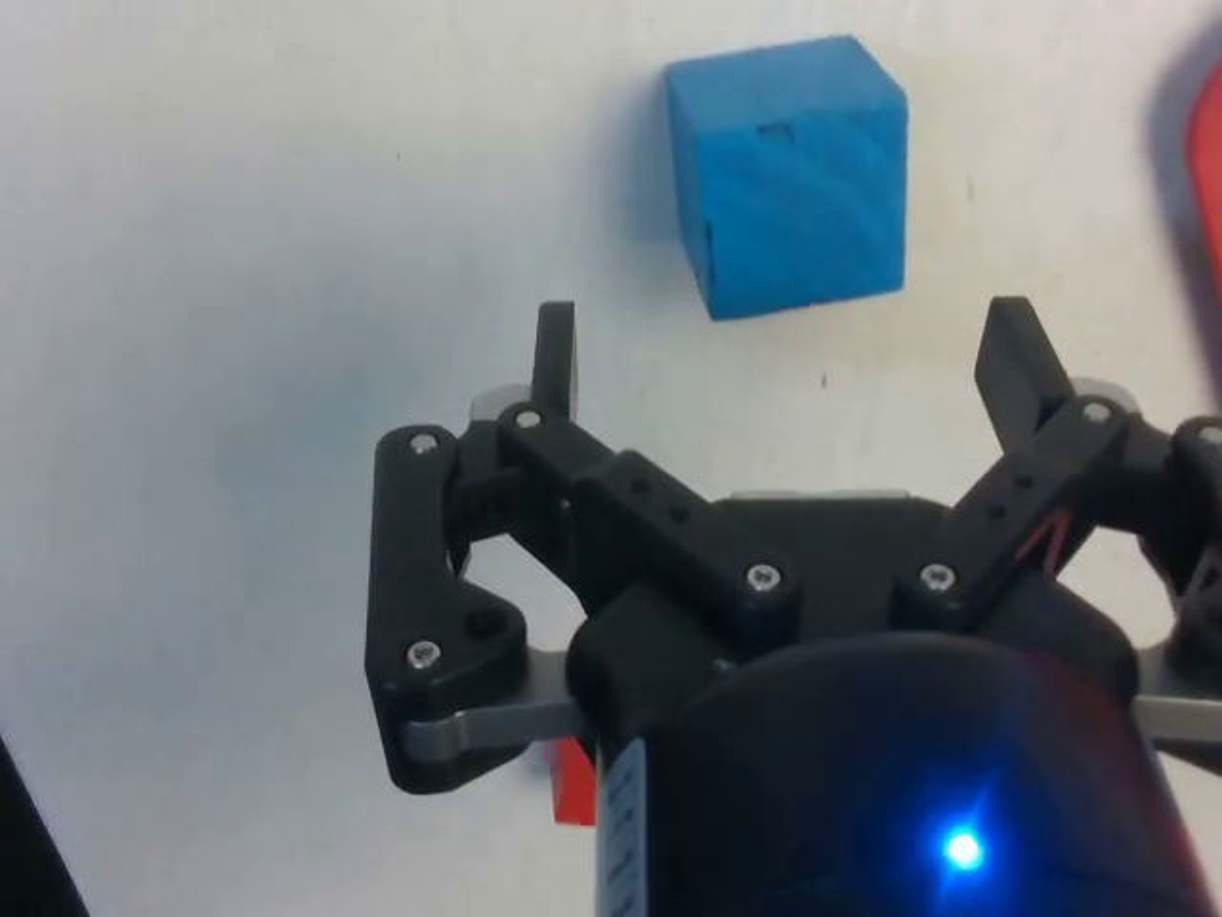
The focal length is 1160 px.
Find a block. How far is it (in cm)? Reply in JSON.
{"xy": [787, 174], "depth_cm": 27.0}
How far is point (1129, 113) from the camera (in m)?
0.322
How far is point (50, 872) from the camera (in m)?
0.478
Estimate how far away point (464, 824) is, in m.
0.478
